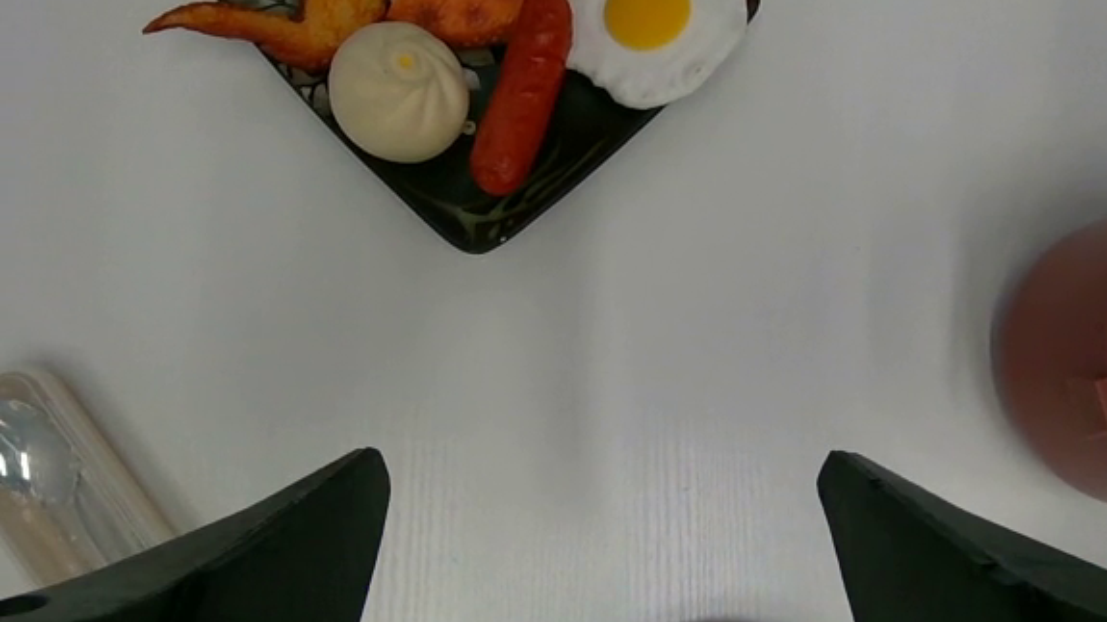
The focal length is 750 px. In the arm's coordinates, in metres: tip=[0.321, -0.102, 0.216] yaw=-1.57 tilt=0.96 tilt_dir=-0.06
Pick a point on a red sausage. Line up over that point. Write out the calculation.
Red sausage: at (532, 70)
Going straight down, the gripper lands at: (571, 457)
Offset right in the image: about -0.022 m
Offset up in the image: about 0.168 m
Image right, in the arm's axes = (cos(yaw), sin(yaw)) = (cos(-1.57), sin(-1.57)) = (0.001, -1.000)
Image up, in the arm's axes = (-sin(yaw), cos(yaw)) = (1.000, 0.001)
Move = offset right * image right + offset up * image up = -0.022 * (0.001, -1.000) + 0.168 * (1.000, 0.001) = (0.168, 0.022) m
Target = tip + move = (0.321, -0.102) + (0.168, 0.022) = (0.489, -0.080) m
Length of the move = sqrt(0.168^2 + 0.022^2) = 0.169 m
Lined up before moving (within 0.02 m)? 0.169 >= 0.02, so no
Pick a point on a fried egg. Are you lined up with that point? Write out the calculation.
Fried egg: at (661, 12)
Going straight down, the gripper lands at: (571, 457)
Offset right in the image: about 0.035 m
Offset up in the image: about 0.203 m
Image right, in the arm's axes = (cos(yaw), sin(yaw)) = (cos(-1.57), sin(-1.57)) = (0.001, -1.000)
Image up, in the arm's axes = (-sin(yaw), cos(yaw)) = (1.000, 0.001)
Move = offset right * image right + offset up * image up = 0.035 * (0.001, -1.000) + 0.203 * (1.000, 0.001) = (0.203, -0.035) m
Target = tip + move = (0.321, -0.102) + (0.203, -0.035) = (0.524, -0.137) m
Length of the move = sqrt(0.203^2 + (-0.035)^2) = 0.206 m
Lined up (within 0.02 m)? 0.206 >= 0.02, so no
